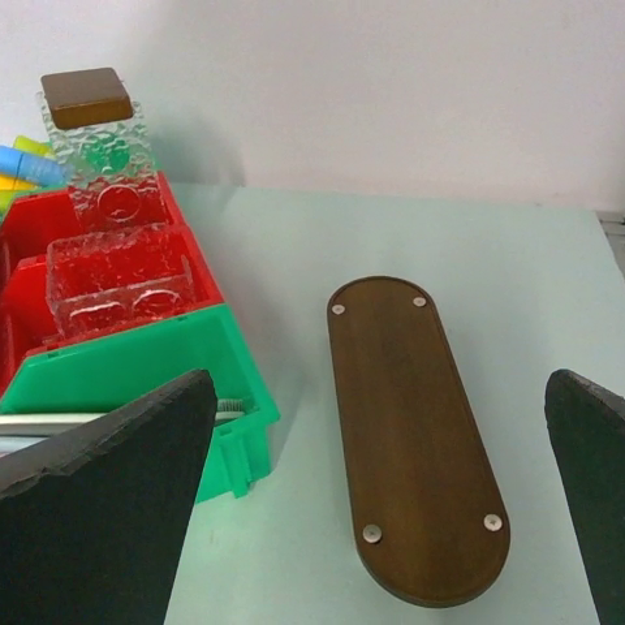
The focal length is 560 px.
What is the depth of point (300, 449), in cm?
43.0
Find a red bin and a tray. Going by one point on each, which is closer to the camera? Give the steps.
Red bin: at (17, 306), depth ~ 46.2 cm
Tray: at (414, 444), depth ~ 41.0 cm
Depths: 41.0 < 46.2
Answer: tray
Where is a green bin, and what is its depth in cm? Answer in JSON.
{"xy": [129, 371], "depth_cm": 41.4}
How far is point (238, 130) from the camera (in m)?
0.699
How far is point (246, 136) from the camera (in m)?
0.704
